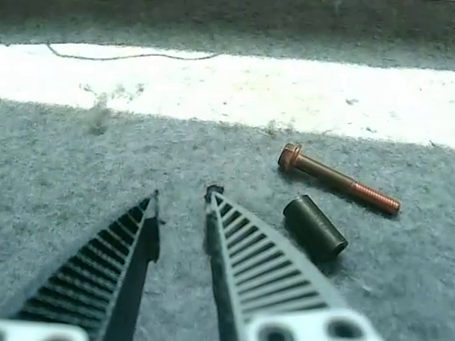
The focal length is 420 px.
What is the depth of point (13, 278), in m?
0.216
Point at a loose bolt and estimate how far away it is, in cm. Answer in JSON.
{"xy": [338, 180], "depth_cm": 25.8}
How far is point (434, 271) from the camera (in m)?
0.229
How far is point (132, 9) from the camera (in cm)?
40.4
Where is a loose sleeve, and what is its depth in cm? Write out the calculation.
Location: (315, 228)
Opposite edges: (299, 241), (326, 217)
Size in the image = √((326 - 299)² + (241 - 217)²) = 36 px
Physical size ≈ 2.1 cm
Depth = focal length · physical size / size in the image = 420 · 2.1 / 36 = 24.5 cm
